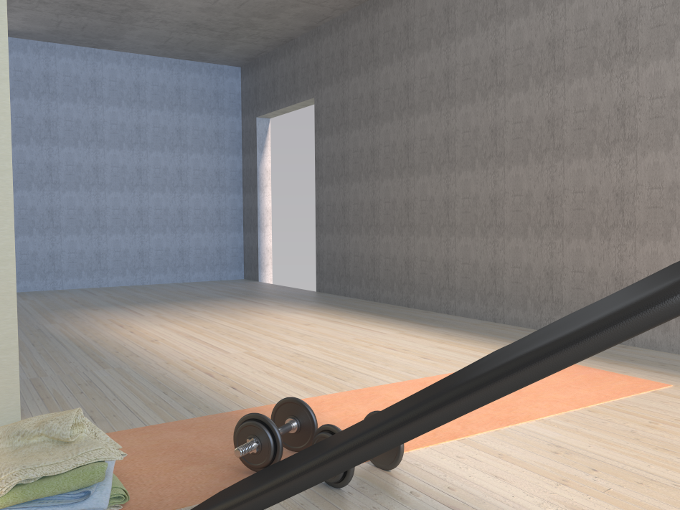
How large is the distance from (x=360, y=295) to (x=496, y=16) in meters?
2.76

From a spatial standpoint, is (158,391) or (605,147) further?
(605,147)

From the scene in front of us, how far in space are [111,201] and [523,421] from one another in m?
6.24

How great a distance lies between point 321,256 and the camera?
263 inches

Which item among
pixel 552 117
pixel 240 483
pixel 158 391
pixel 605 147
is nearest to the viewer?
pixel 240 483

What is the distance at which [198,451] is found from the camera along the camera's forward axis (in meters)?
2.05

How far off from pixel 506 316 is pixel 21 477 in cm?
365

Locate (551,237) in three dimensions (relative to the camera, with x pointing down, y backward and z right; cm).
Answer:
(-11, -420, 139)

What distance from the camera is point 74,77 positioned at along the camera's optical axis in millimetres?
7180

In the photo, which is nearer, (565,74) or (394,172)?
(565,74)

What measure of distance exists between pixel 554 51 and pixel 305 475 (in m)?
3.82

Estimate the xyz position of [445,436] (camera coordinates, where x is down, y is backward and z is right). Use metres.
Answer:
(0.62, -2.19, 0.36)

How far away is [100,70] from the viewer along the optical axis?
7322 mm

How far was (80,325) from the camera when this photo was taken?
15.2 feet

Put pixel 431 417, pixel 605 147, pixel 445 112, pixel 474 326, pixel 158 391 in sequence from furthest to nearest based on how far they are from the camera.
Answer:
pixel 445 112, pixel 474 326, pixel 605 147, pixel 158 391, pixel 431 417

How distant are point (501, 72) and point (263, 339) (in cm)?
249

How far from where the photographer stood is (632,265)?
3.72 metres

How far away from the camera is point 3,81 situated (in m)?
2.18

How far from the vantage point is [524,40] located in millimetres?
4328

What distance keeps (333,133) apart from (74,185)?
123 inches

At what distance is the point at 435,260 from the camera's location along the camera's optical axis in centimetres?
517

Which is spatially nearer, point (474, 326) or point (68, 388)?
point (68, 388)

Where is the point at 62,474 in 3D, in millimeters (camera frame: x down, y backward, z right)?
(529, -1522, -669)
